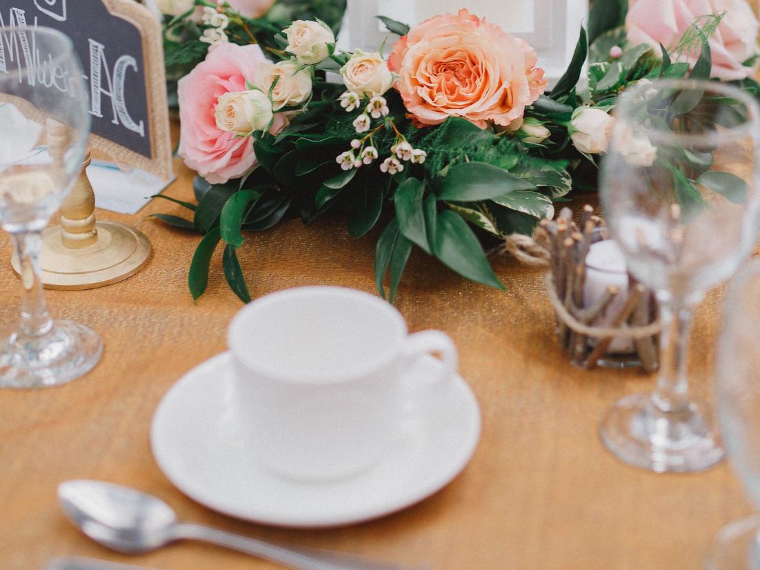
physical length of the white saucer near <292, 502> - 143 millimetres
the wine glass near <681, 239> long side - 181 millimetres
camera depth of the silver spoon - 871 millimetres
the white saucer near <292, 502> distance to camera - 876 millimetres
